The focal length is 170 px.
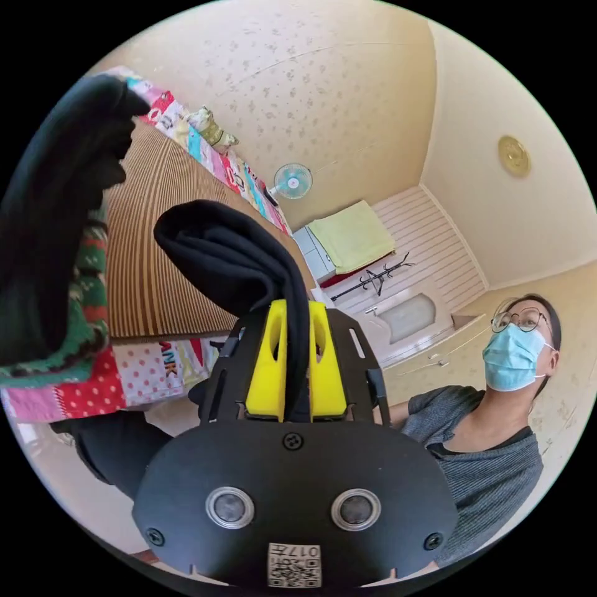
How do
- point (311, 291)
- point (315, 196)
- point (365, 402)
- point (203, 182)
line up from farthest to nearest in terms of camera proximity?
point (315, 196) → point (311, 291) → point (203, 182) → point (365, 402)

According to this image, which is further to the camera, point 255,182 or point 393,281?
point 393,281

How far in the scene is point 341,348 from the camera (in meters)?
0.09

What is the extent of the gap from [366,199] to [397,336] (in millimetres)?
2093

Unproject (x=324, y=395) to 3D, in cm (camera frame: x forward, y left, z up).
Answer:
(6.7, -0.9, -3.7)

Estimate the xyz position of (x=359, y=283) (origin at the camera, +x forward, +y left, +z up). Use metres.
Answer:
(2.459, -0.839, 0.321)

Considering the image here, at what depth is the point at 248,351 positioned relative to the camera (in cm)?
8.3

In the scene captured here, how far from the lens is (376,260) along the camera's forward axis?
2.25m

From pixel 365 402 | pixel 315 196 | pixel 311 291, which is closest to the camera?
pixel 365 402

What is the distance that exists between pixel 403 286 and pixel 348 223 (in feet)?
3.88

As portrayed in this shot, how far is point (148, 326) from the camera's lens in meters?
0.22

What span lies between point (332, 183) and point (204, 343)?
223.1 cm

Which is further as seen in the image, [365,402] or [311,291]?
[311,291]

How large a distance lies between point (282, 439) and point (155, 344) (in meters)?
0.30

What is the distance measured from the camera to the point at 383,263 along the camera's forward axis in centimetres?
233.1

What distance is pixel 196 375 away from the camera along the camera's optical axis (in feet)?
0.96

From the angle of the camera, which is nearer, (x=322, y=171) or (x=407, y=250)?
(x=322, y=171)

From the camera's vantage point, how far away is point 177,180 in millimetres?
410

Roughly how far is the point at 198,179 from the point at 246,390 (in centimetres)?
82.2

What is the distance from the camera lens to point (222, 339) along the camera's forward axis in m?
0.38

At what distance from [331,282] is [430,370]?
177.5 centimetres

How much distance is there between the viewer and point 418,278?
2.20 m

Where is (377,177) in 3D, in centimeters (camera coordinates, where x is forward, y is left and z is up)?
(188.5, -103.4, 174.0)
